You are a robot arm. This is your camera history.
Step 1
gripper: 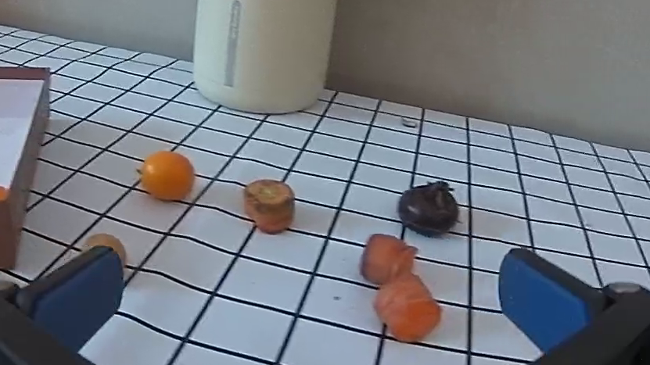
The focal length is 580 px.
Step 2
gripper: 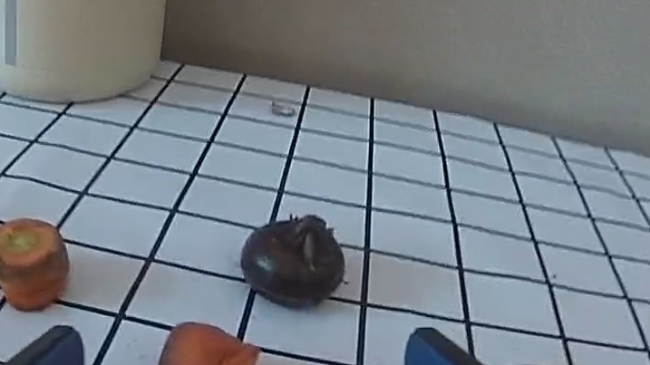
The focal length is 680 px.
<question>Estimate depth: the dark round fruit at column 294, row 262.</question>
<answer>27.0 cm</answer>
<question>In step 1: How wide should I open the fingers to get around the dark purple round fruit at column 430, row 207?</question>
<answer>4.2 cm</answer>
